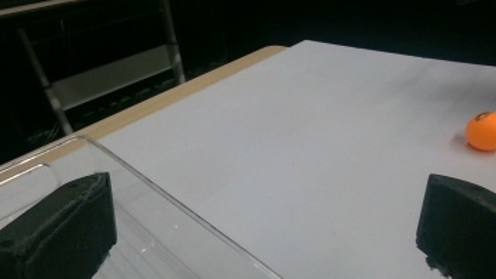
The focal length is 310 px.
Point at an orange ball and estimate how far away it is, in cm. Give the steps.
Pixel: (489, 128)
Edge pixels: (490, 112), (490, 149)
Apparent span = 149 - 112 = 37 px
Actual span ≈ 3.8 cm
Depth = focal length × actual span / apparent span = 310 × 3.8 / 37 = 31.8 cm
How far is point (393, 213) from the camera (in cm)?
27.9
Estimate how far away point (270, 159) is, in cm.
36.2
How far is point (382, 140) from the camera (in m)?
0.370
